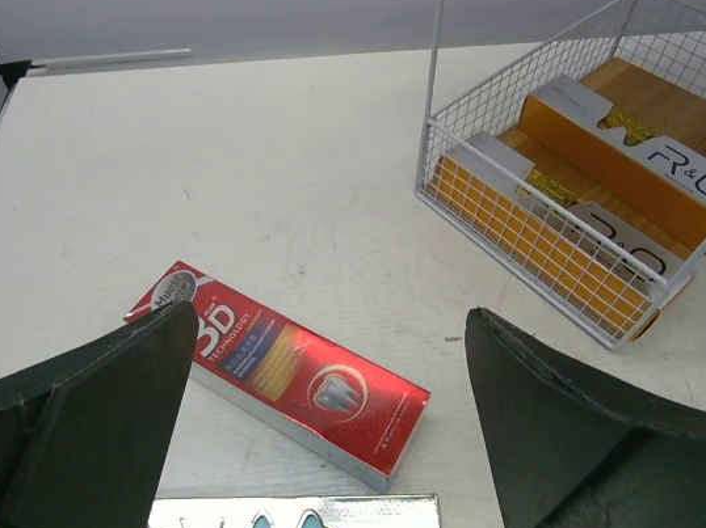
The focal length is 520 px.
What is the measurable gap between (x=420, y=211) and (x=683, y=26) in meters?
0.434

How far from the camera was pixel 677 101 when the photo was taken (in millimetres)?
495

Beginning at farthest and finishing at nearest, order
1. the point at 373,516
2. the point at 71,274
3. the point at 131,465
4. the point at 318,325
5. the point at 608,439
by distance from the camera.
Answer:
the point at 71,274
the point at 318,325
the point at 373,516
the point at 131,465
the point at 608,439

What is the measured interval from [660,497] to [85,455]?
0.086 metres

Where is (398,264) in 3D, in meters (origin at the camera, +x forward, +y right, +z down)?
(0.401, 0.035, 0.000)

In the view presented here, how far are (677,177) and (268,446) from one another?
347mm

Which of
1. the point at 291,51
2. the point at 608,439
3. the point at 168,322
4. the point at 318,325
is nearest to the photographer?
the point at 608,439

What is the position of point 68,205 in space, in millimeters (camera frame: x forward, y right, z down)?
(438, -245, -51)

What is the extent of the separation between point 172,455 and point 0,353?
0.503 ft

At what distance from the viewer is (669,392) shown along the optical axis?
1.119 feet

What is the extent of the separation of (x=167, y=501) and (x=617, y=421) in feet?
0.840

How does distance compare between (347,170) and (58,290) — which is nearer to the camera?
(58,290)

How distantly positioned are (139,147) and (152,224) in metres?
0.100

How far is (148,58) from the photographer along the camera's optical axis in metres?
0.583

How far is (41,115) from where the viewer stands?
507 mm

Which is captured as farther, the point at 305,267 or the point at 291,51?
the point at 291,51

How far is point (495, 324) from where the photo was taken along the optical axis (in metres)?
0.127

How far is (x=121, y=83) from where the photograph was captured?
0.536 m

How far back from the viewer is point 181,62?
0.584 meters

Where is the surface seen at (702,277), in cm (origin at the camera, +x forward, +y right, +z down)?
(39.3, 26.7, 1.0)

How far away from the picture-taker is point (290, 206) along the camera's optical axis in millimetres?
436

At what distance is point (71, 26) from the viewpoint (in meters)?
0.556

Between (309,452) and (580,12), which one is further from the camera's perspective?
(580,12)
